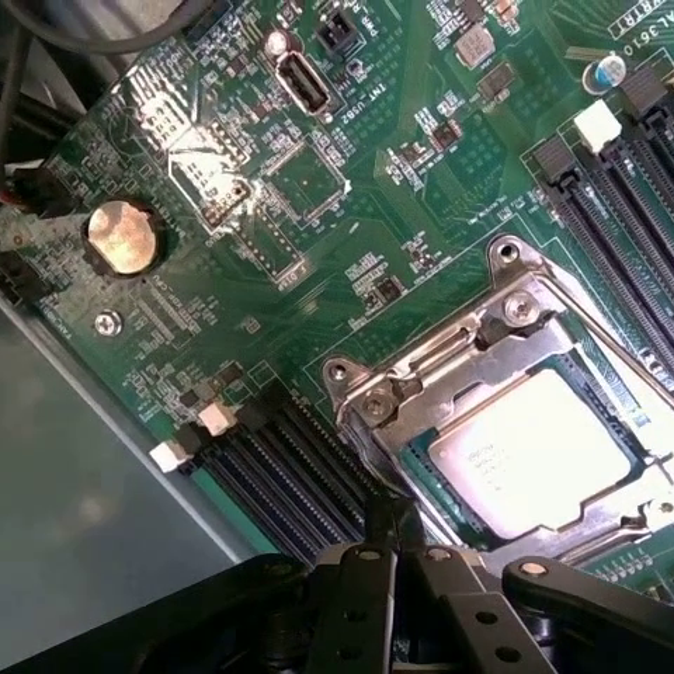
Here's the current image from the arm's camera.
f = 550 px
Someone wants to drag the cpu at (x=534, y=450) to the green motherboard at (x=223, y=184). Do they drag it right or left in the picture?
Left
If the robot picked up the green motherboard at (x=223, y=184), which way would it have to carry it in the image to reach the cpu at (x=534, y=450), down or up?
Down
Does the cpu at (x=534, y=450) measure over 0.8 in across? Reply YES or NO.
YES
